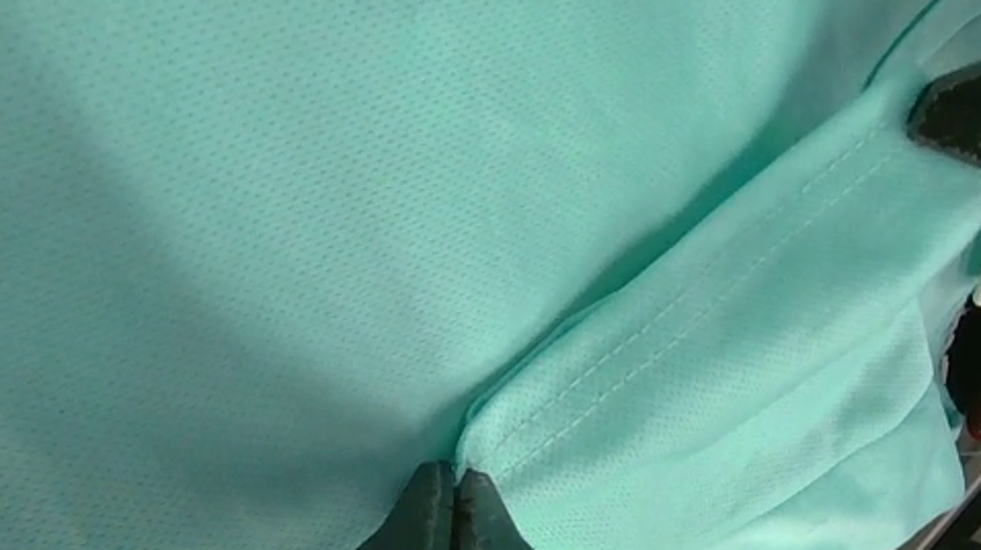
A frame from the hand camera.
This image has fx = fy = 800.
1. Does the end effector need a leftward or rightward shift to align with the mint-teal t-shirt at (220, 200)?
left
